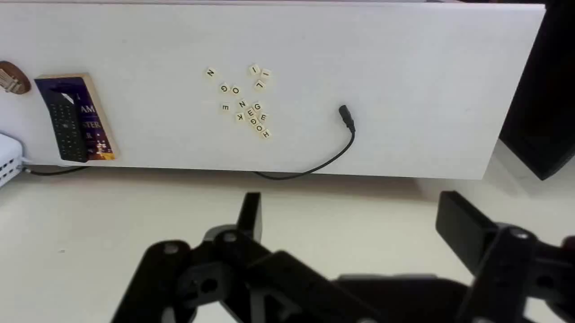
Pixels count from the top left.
Looking through the camera, the white table at (404,89) is about 25.9 inches away.
The spot at pixel (138,79) sits 26.7 inches from the camera.
The estimated depth of the spot at pixel (8,43) from the camera is 26.0 inches.
The spot at pixel (263,296) appears at a camera distance of 3.7 inches.
The spot at pixel (400,72) lies at roughly 25.1 inches from the camera.
